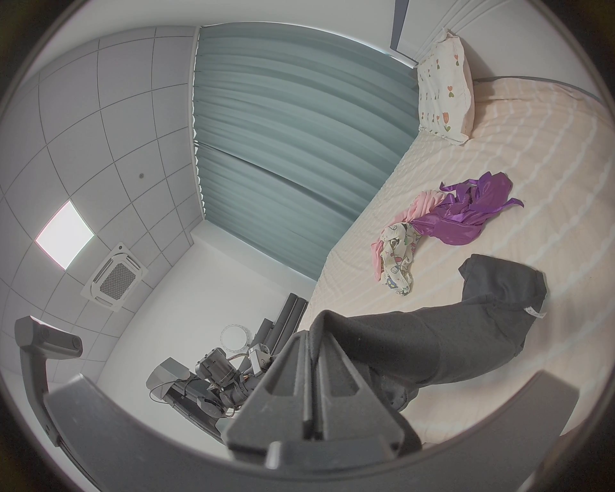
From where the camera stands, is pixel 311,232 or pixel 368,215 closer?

pixel 368,215

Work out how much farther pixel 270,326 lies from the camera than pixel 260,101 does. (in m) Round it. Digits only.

1.3

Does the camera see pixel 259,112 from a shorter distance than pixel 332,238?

yes

